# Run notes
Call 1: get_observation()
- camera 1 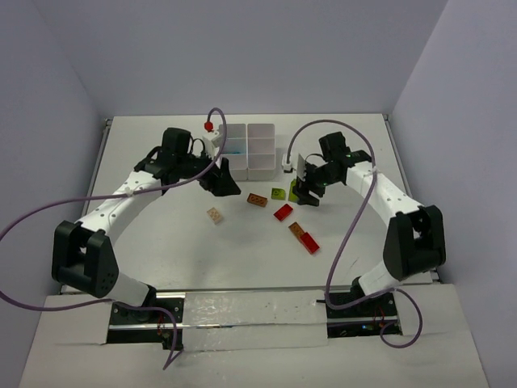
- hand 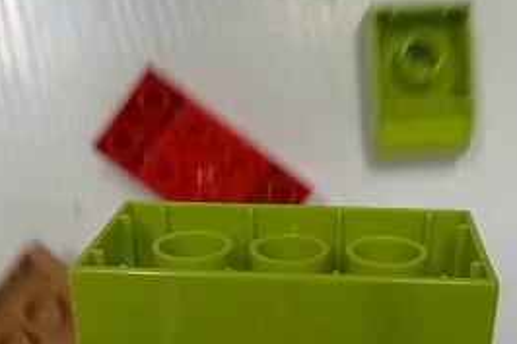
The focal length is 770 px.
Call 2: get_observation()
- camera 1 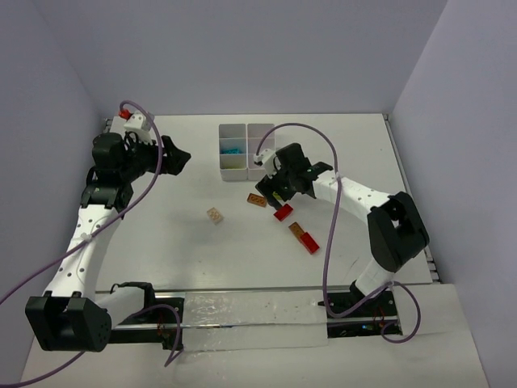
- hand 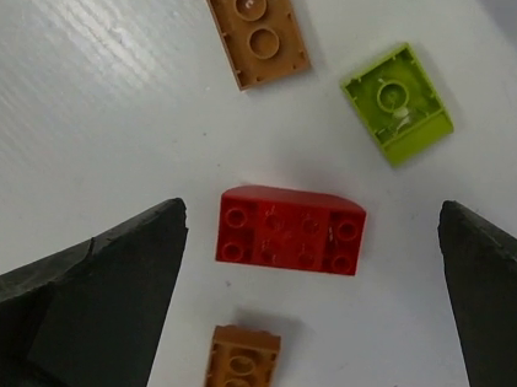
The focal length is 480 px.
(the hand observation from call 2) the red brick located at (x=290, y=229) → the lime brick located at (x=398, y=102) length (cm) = 7
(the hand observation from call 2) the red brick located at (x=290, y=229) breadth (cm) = 3
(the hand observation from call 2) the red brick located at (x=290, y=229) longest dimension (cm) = 6
